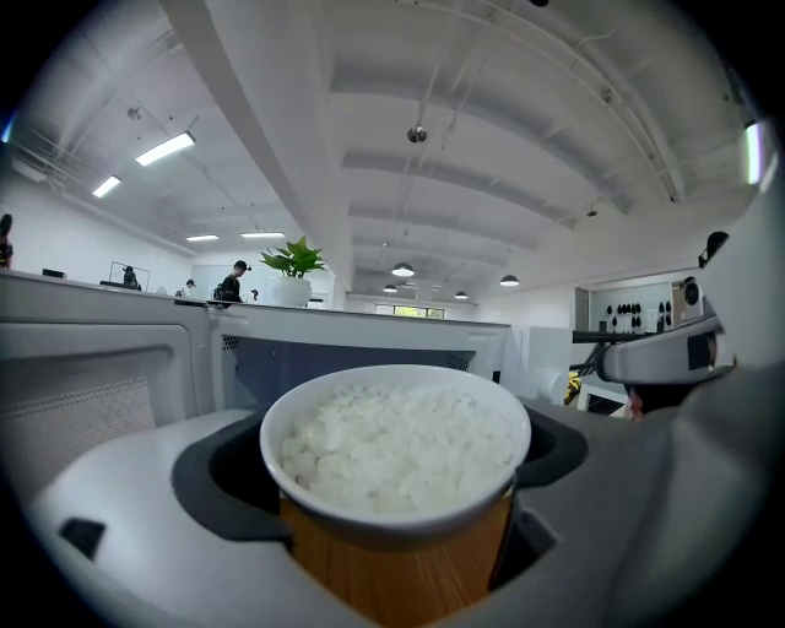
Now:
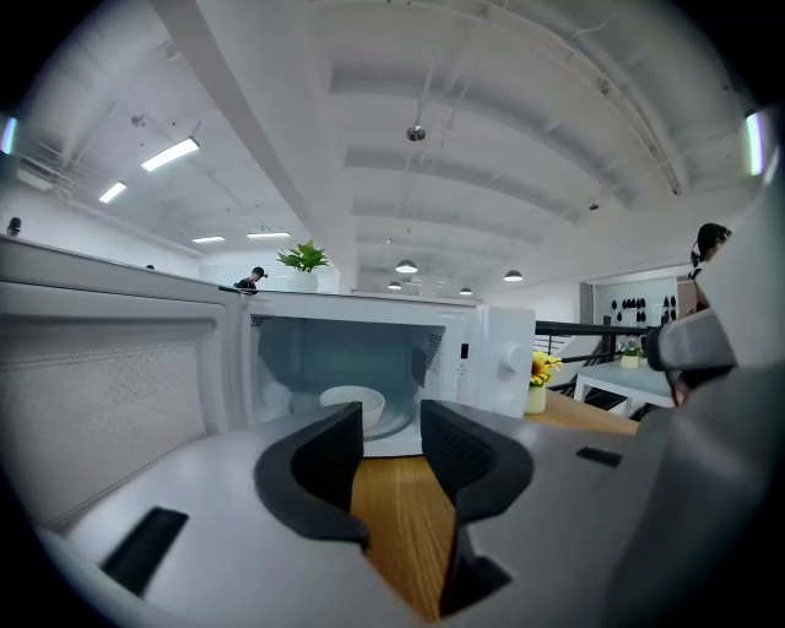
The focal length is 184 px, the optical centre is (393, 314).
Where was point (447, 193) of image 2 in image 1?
[445, 196]
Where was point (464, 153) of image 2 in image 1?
[463, 157]
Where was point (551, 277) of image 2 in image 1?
[547, 283]
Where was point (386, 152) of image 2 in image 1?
[386, 154]
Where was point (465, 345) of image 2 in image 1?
[497, 372]
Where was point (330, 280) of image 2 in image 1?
[324, 283]
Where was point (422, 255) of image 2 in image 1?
[418, 258]
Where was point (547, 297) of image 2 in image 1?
[543, 302]
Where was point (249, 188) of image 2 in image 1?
[245, 186]
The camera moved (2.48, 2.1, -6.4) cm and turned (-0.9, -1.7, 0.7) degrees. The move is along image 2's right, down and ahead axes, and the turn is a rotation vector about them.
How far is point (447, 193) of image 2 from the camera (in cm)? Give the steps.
In image 1: (445, 196)
Lens distortion: too large to triangulate
Depth by eye ≈ 333.0 cm
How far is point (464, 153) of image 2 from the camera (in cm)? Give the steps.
In image 1: (463, 157)
Lens distortion: too large to triangulate
Depth by eye ≈ 233.8 cm
